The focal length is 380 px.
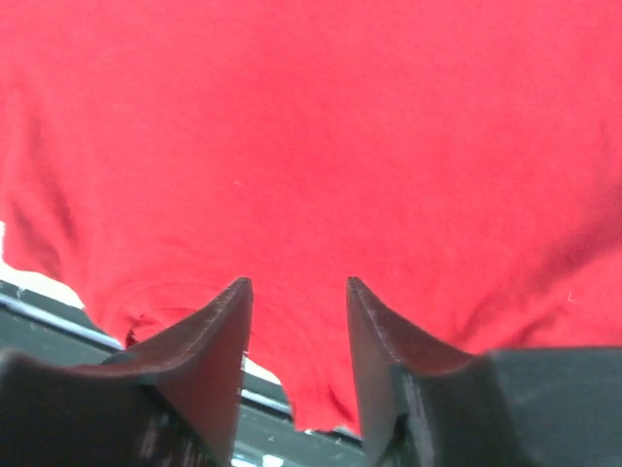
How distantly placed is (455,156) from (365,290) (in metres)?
0.14

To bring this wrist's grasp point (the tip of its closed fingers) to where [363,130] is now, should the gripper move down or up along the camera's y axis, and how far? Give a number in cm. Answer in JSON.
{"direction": "up", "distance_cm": 8.3}

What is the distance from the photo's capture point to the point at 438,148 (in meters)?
0.23

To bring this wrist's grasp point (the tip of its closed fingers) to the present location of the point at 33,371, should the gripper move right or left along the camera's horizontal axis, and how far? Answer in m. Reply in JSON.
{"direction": "left", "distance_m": 0.022}

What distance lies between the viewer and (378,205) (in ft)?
0.81

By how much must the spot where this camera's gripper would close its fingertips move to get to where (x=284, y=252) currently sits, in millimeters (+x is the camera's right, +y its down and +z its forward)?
(-15, -8, 121)

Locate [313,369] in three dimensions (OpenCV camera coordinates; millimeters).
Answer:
(0, 104, 297)

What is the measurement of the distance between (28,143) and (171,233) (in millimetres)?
127

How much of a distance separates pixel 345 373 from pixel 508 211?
6.43 inches

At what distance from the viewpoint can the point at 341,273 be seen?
0.877 ft

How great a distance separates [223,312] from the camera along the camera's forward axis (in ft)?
0.34

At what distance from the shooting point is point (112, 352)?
1.116 ft

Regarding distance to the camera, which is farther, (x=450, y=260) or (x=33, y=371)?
(x=450, y=260)

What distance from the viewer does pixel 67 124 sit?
0.27 metres

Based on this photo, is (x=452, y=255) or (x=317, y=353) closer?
(x=452, y=255)

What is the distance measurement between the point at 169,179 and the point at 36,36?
0.418ft

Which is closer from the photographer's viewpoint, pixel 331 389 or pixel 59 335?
pixel 331 389

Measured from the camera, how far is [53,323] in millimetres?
341

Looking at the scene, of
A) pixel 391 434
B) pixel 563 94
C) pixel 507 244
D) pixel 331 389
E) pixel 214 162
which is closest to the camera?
pixel 391 434

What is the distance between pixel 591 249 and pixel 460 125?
0.11 m

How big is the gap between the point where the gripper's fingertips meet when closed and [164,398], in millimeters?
91

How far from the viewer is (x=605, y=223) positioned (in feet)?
0.73

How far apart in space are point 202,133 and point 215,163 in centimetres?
2.1

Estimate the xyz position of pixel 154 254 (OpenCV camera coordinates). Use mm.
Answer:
(-123, 14, 293)

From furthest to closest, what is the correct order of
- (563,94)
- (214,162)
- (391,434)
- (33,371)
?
(214,162)
(563,94)
(391,434)
(33,371)

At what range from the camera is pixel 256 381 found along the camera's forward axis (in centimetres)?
31.7

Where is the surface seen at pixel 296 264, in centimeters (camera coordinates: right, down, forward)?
(-1.2, 2.0, 27.2)
